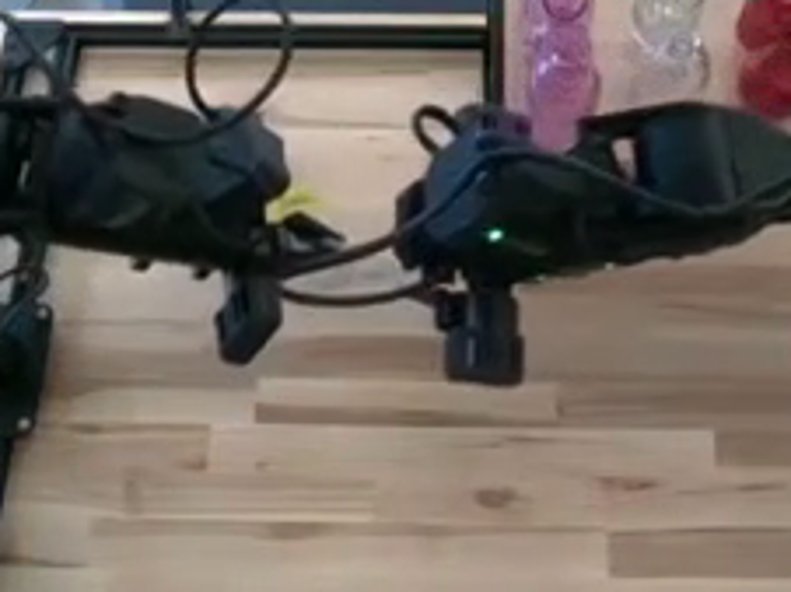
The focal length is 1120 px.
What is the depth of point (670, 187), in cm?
58.0
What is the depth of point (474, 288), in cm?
71.9
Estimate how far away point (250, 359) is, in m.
0.69
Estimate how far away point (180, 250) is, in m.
0.70
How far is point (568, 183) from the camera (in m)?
0.59
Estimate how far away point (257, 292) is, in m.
0.68
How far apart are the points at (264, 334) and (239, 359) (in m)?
0.03
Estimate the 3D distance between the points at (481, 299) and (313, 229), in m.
0.13
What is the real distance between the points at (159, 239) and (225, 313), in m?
0.06
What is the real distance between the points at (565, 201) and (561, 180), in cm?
1.7
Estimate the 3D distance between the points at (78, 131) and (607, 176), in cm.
28.0
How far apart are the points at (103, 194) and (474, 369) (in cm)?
24.2
